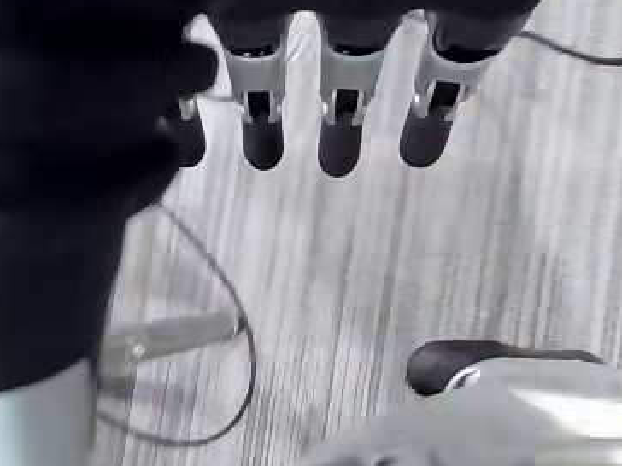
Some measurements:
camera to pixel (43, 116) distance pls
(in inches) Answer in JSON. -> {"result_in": 2.3}
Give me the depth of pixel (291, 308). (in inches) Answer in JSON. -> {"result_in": 24.0}
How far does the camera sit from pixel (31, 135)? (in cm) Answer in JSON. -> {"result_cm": 5.9}
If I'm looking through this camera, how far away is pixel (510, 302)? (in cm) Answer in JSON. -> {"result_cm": 57.9}
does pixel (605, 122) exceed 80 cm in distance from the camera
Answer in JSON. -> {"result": false}
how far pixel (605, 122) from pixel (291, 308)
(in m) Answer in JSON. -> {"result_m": 0.388}
